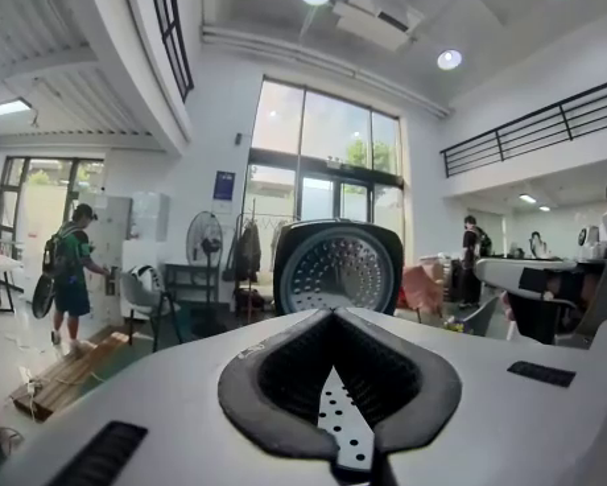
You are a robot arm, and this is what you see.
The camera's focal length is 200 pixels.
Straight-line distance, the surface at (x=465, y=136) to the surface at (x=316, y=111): 369 centimetres.
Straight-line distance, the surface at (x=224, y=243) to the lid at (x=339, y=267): 287 centimetres.
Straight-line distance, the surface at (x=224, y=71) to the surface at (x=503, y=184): 594 centimetres.
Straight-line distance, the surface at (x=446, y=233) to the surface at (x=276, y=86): 515 centimetres.
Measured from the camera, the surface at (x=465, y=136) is 346 centimetres away.
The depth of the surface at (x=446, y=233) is 419 centimetres.
